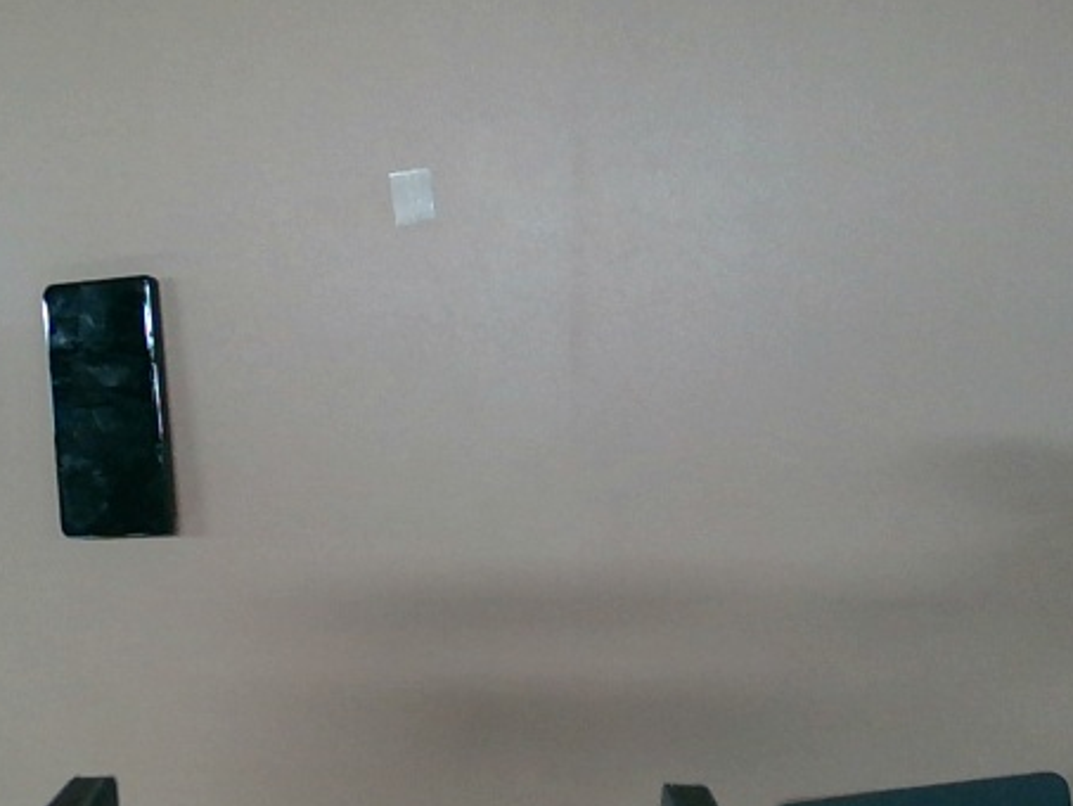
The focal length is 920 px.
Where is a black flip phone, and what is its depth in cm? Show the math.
Location: (103, 325)
Edges: (100, 281), (120, 537)
Size in pixels = √((120 − 100)² + (537 − 281)²) = 257 px
Actual size ≈ 15.7 cm
Distance from the camera = focal length × actual size / size in pixels = 920 × 15.7 / 257 = 56.2 cm
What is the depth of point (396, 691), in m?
0.558
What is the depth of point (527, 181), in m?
0.522
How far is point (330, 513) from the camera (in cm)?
55.4
